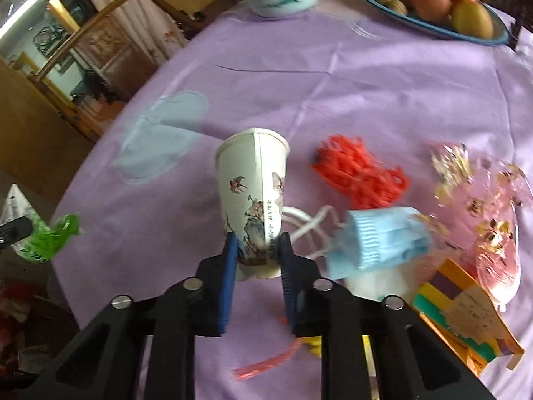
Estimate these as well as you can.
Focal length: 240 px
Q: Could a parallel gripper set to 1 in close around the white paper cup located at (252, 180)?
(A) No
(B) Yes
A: (A) No
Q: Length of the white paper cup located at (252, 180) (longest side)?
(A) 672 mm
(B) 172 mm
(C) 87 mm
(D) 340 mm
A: (C) 87 mm
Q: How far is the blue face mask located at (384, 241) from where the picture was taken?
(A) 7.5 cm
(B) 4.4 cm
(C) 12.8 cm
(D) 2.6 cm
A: (C) 12.8 cm
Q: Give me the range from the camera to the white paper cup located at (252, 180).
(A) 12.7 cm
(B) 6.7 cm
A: (A) 12.7 cm
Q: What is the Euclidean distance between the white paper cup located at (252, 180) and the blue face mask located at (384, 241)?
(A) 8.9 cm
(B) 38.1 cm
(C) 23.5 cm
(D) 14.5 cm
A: (A) 8.9 cm
